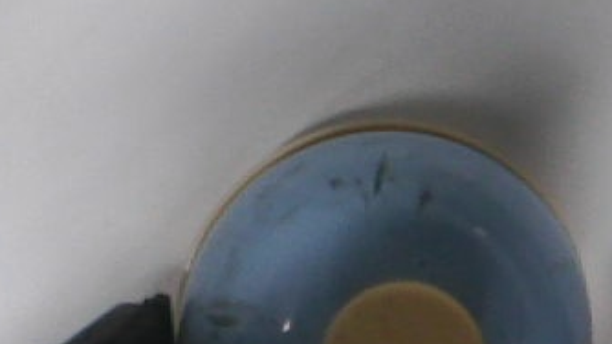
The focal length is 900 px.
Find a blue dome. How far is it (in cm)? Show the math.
Position in the image: (352, 213)
Endpoints: (180, 341), (589, 341)
Size in pixels = 589 - 180 = 409 px
Real size ≈ 5.5 cm
Distance = focal length * real size / size in pixels = 900 * 5.5 / 409 = 12.1 cm
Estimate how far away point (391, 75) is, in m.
0.154
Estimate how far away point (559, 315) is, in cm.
12.1
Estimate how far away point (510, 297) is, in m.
0.118
